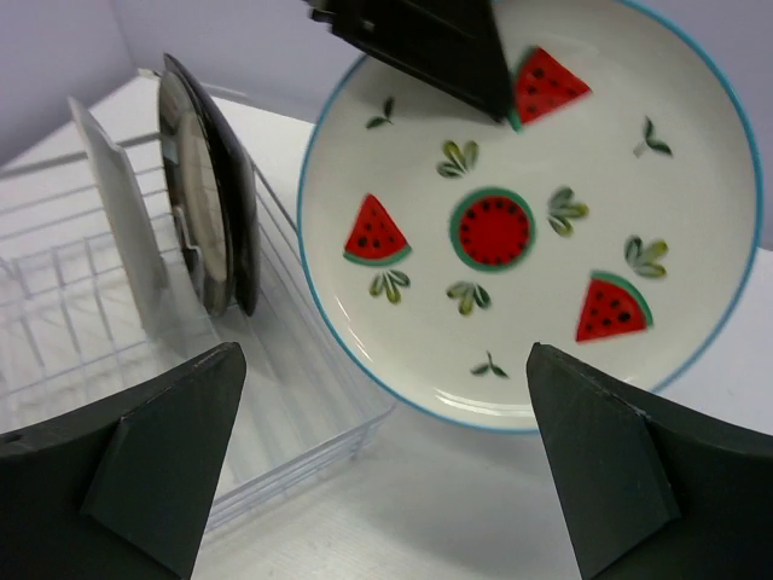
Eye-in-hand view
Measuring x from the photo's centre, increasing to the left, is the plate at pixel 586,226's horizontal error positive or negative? Negative
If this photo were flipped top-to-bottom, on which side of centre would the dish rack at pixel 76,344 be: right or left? Left
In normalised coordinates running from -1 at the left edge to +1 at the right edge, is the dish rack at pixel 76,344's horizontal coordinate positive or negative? Negative
